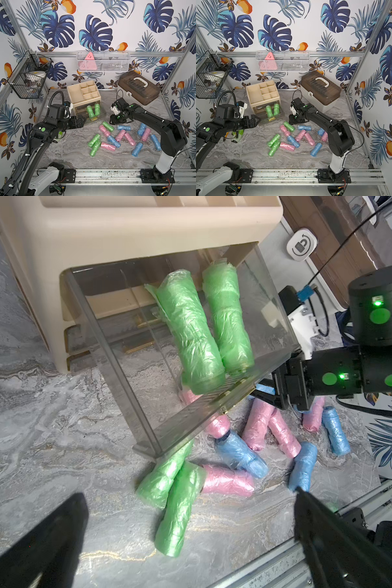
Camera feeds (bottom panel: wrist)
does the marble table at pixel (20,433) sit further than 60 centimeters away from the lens No.
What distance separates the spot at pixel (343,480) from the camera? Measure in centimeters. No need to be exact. Around 57 centimeters.
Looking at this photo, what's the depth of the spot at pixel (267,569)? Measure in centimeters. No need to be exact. Looks like 42 centimeters.
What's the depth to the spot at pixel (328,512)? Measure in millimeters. 85 millimeters, roughly.
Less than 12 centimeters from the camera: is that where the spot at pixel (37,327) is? No.
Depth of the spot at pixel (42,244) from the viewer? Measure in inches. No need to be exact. Estimated at 4 inches.
